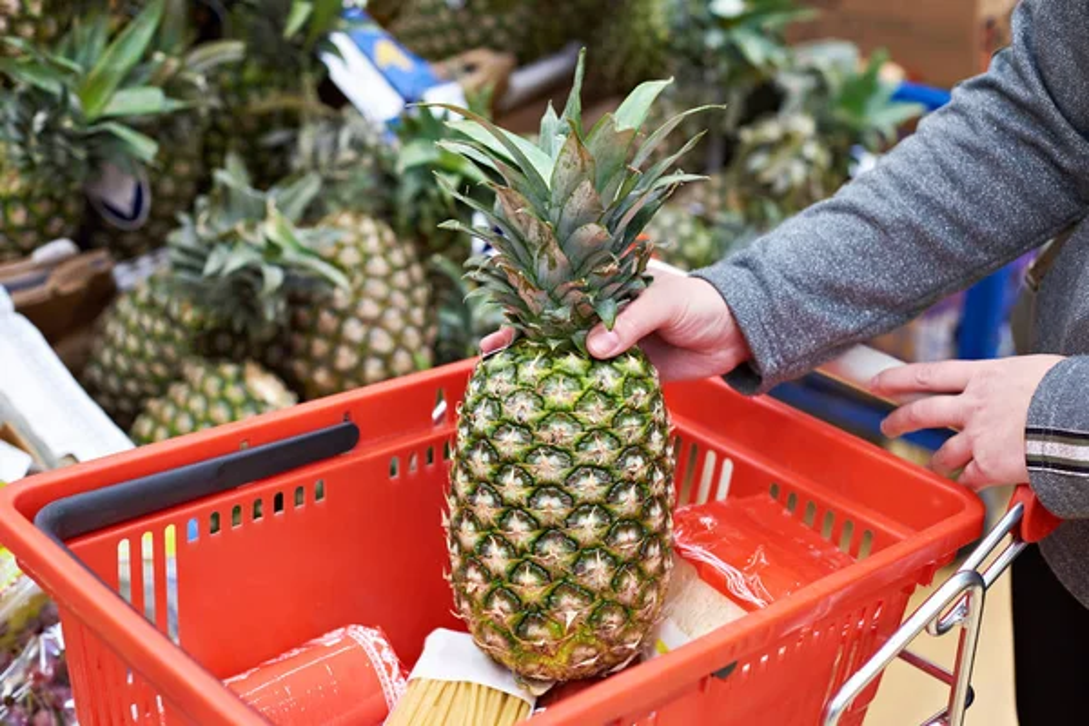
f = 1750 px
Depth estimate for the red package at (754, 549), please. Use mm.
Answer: 991 mm
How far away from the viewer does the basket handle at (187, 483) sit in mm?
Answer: 928 mm
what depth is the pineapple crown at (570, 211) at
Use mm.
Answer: 893 mm
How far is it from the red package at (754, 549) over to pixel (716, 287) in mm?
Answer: 150 mm
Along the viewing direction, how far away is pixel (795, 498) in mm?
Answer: 1043 mm
